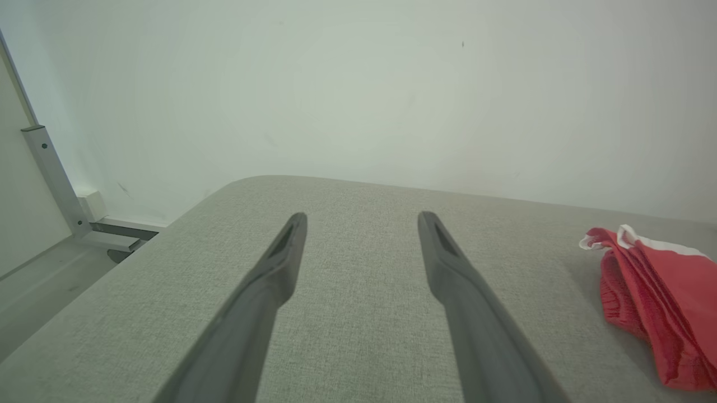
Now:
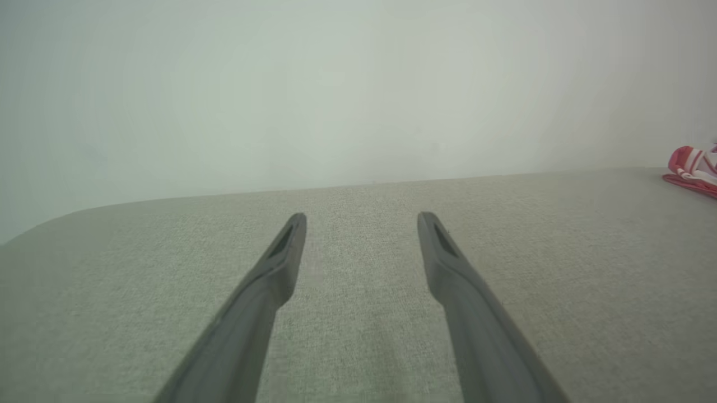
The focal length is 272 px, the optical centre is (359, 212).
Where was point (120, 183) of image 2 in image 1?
[277, 162]
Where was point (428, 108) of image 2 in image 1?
[521, 142]
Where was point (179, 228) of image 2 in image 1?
[341, 197]
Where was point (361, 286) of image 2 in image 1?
[462, 248]
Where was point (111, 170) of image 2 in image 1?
[274, 151]
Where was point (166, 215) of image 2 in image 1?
[328, 187]
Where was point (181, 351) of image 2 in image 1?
[365, 255]
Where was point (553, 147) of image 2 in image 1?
[635, 193]
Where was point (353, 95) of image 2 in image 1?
[460, 124]
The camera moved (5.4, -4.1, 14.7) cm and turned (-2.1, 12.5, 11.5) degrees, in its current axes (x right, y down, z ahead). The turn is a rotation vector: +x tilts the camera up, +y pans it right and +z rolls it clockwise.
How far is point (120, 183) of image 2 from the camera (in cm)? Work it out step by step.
Match in image 1: (277, 162)
Lens distortion: too large to triangulate
Estimated depth ≈ 46.2 cm
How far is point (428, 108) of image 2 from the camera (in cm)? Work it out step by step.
Match in image 1: (521, 142)
Lens distortion: small
With the camera's turn undone = (521, 142) rotated by (2.1, -12.5, -11.5) degrees = (434, 115)
Parallax in y = 115 - 108 = 7 px, too small to triangulate
Estimated depth ≈ 49.4 cm
